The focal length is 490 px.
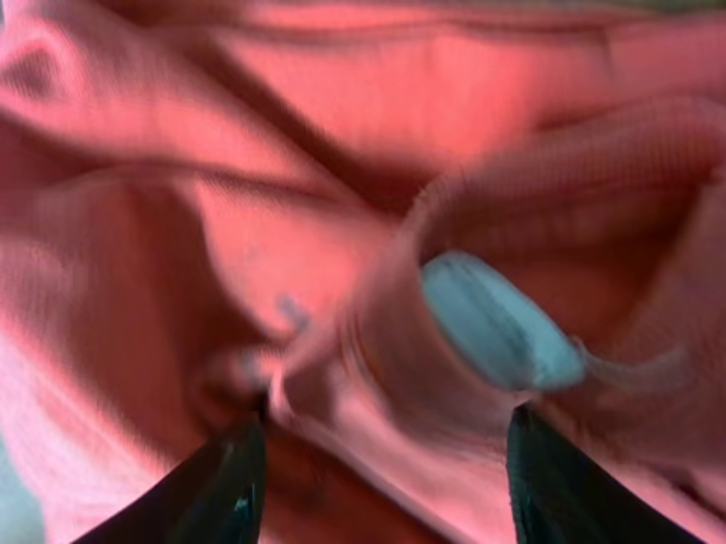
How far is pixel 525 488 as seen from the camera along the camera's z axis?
81 mm

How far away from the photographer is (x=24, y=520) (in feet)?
0.78

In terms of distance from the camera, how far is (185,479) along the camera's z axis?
0.07 meters

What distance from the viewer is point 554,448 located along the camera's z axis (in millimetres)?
74

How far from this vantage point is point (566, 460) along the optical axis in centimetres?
7.1

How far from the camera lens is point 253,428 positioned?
0.291 feet

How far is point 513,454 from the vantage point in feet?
0.30

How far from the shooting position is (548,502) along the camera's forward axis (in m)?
0.07
